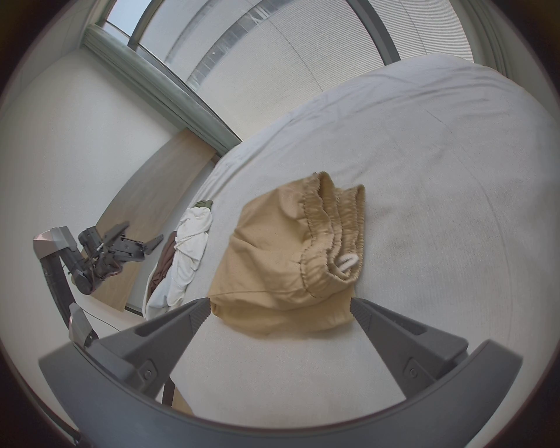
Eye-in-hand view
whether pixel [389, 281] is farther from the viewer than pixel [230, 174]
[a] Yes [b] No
[b] No
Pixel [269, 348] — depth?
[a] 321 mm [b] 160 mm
[b] 160 mm
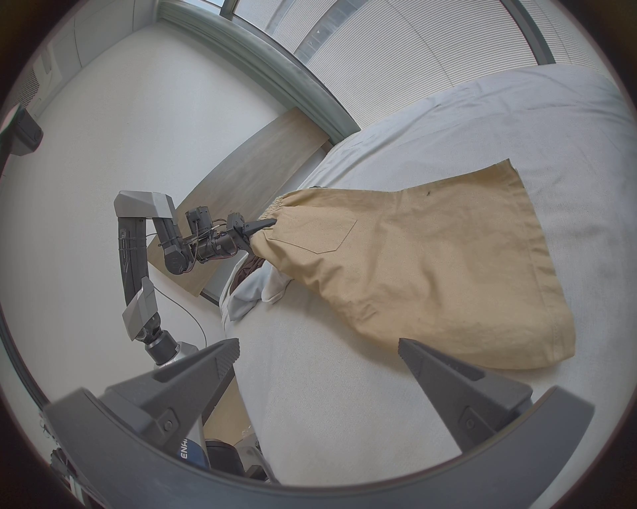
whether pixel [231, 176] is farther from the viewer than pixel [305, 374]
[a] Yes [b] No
[a] Yes
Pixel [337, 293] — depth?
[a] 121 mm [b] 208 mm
[b] 208 mm
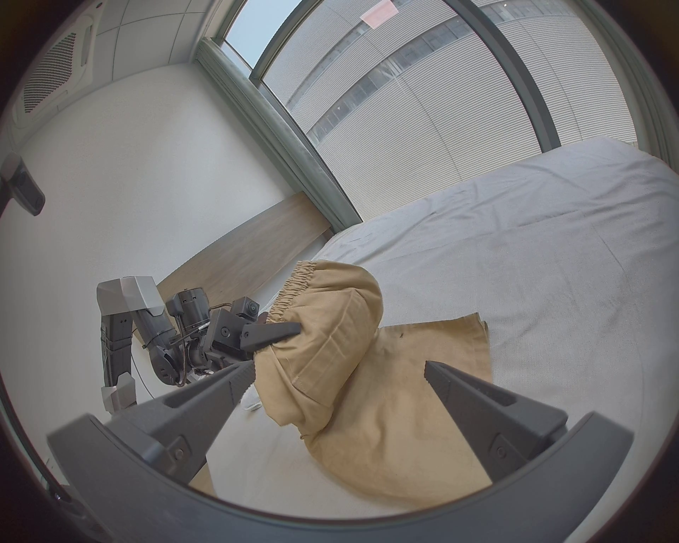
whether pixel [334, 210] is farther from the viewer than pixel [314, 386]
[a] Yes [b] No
[a] Yes
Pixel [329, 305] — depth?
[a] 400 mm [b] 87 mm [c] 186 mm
[c] 186 mm
